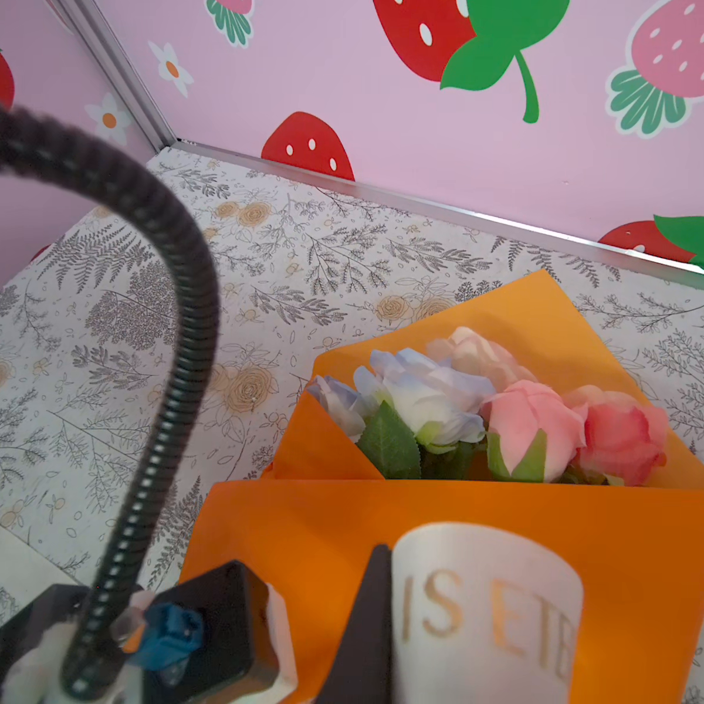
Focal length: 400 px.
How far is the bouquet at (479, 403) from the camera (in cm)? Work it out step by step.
Actual size ≈ 20.6 cm
Edge pixels: (317, 399), (661, 409)
Apparent size = √((661 − 317)² + (409 − 399)²) = 344 px
Distance from the camera = focal length × actual size / apparent size = 400 × 20.6 / 344 = 24.0 cm
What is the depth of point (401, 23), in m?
0.33
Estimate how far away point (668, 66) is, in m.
0.27
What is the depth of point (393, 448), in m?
0.23
